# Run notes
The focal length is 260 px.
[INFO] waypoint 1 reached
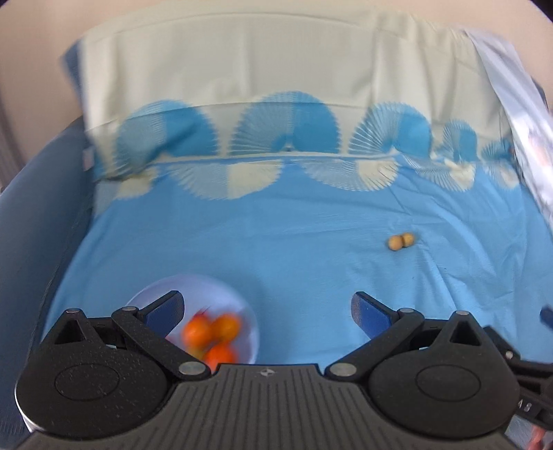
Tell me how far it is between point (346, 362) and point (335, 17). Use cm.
approx. 64.8 centimeters
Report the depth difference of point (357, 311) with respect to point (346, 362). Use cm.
approx. 6.5 centimeters
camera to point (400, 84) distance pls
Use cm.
approx. 51.9 centimeters
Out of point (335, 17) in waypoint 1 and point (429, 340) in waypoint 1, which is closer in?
point (429, 340) in waypoint 1
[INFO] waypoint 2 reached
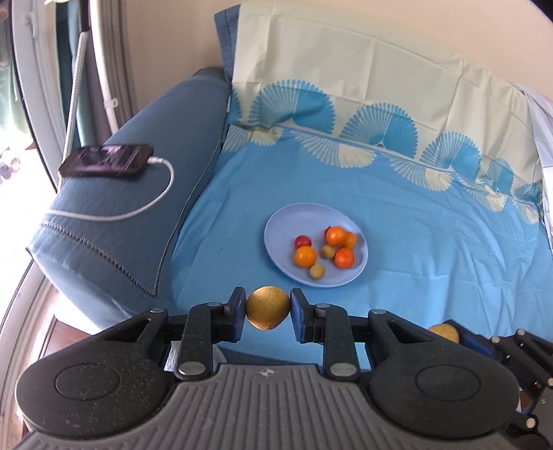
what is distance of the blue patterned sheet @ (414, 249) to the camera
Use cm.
approx. 49.7 centimeters
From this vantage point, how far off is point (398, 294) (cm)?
approx. 41.9 centimeters
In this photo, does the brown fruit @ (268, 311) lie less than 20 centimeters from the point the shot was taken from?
yes
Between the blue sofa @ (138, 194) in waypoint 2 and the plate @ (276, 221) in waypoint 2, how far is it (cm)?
approx. 25.7 centimeters
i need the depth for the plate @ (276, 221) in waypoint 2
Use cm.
approx. 48.4 centimeters
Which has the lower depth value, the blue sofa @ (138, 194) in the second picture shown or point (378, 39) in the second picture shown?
the blue sofa @ (138, 194) in the second picture shown
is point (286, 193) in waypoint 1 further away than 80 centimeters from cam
no
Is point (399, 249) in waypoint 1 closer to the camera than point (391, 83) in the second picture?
yes
